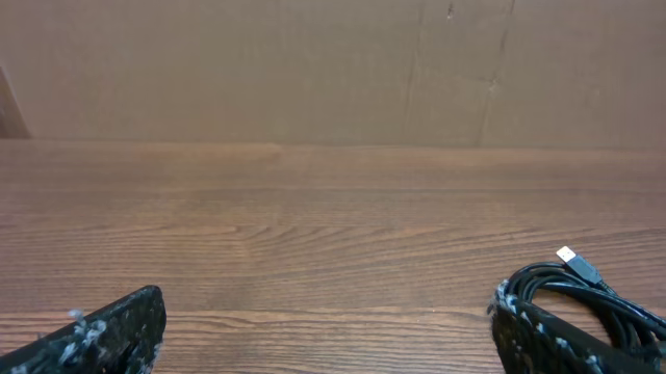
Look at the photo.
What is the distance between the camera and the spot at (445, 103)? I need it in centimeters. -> 60.2 cm
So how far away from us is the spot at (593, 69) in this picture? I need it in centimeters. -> 58.2 cm
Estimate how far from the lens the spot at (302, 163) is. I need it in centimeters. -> 55.3 cm
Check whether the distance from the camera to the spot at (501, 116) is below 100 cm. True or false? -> true
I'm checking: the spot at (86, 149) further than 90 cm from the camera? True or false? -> false
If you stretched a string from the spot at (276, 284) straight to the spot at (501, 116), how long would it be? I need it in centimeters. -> 51.8 cm
